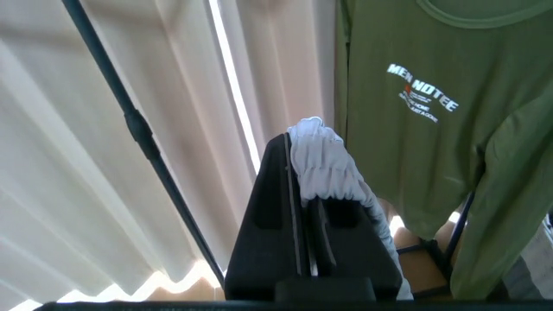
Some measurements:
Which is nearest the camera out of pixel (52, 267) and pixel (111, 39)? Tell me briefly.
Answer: Pixel (111, 39), I think.
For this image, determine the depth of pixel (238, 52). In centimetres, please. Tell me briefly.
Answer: Maybe 62.8 cm.
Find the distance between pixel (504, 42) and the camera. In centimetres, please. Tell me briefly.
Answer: It's roughly 39.5 cm from the lens.
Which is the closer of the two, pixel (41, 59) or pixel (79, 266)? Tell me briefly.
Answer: pixel (41, 59)
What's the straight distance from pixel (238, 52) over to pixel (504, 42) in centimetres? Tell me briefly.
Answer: 47.0 cm or so.
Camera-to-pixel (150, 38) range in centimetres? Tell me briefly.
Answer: The depth is 58.9 cm.
